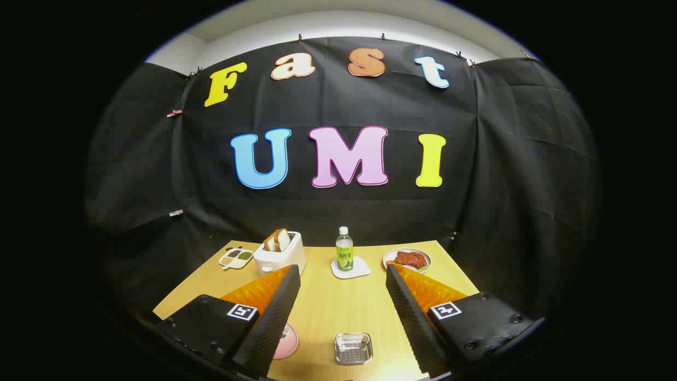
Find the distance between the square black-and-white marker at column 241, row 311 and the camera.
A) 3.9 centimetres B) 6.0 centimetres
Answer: B
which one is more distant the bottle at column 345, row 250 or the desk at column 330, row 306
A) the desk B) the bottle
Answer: B
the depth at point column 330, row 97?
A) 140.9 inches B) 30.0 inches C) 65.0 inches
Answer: B
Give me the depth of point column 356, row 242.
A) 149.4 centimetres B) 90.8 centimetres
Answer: B
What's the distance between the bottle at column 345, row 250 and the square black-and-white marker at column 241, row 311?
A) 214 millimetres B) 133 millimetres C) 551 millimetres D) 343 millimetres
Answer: C
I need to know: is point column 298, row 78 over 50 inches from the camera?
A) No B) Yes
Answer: A
